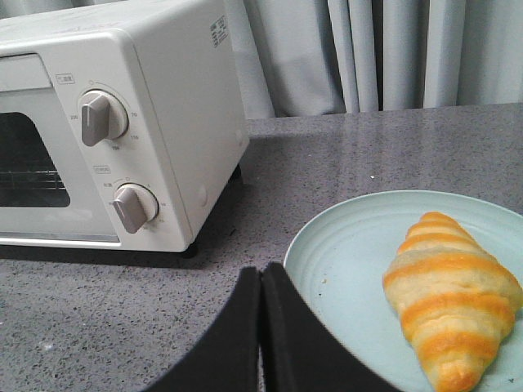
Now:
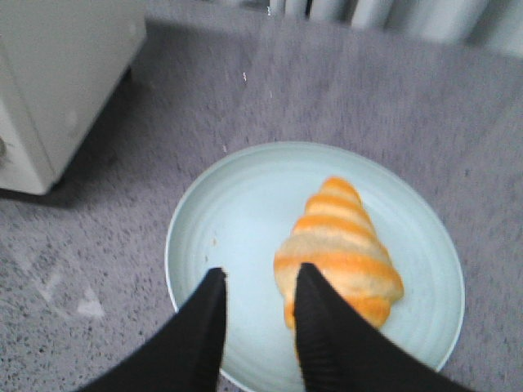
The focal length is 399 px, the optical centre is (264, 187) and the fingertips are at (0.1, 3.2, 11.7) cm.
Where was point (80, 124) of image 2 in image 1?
[207, 197]
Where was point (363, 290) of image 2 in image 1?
[474, 285]
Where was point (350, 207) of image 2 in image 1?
[447, 226]
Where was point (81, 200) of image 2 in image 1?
[211, 262]
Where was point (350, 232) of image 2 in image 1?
[450, 241]
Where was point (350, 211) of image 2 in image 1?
[448, 228]
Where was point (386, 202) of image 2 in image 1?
[489, 231]
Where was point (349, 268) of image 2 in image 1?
[454, 266]
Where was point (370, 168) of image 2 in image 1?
[464, 202]
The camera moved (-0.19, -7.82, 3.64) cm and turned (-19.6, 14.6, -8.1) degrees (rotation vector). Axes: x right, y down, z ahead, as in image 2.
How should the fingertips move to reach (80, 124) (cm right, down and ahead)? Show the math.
Match in image 1: (207, 197)
Lens distortion: small
Without the rotation = (207, 197) rotated by (19.6, -14.6, 8.1) degrees = (99, 34)
Parallax in y = 34 - 124 = -90 px
Pixels from centre = 34 - 187 = -153 px
Depth = (focal length × move down - pixels from centre × move ahead) / parallax = (399 × (-7.82) - (-153) × 3.64) / (-90) = (-3120.18 - (-556.92)) / (-90) = -2563.26 / (-90) = 28.5 cm
Right of the camera = (x - centre x) × depth / focal length = (80 - 264) × 28.5 / 399 = -13.1 cm
Down from the camera = (y - centre y) × depth / focal length = (124 - 187) × 28.5 / 399 = -4.5 cm
Offset = (right, down, depth) - fingertips = (-13.1, -4.5, 28.5) - (0.1, 3.2, 11.7) = (-13.2, -7.7, 16.8) cm
Between the fingers? no
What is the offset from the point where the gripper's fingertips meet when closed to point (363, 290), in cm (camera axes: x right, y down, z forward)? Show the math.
Match in image 1: (474, 285)
Lens distortion: small
Without the rotation = (474, 285) rotated by (19.6, -14.6, 8.1) degrees = (348, 162)
Parallax in y = 162 - 290 = -128 px
Pixels from centre = 162 - 187 = -25 px
Depth = (focal length × move down - pixels from centre × move ahead) / parallax = (399 × (-7.82) - (-25) × 3.64) / (-128) = (-3120.18 - (-91)) / (-128) = -3029.18 / (-128) = 23.7 cm
Right of the camera = (x - centre x) × depth / focal length = (363 - 264) × 23.7 / 399 = 5.9 cm
Down from the camera = (y - centre y) × depth / focal length = (290 - 187) × 23.7 / 399 = 6.1 cm
Offset = (right, down, depth) - fingertips = (5.9, 6.1, 23.7) - (0.1, 3.2, 11.7) = (5.8, 2.9, 12.0) cm
Between the fingers? no
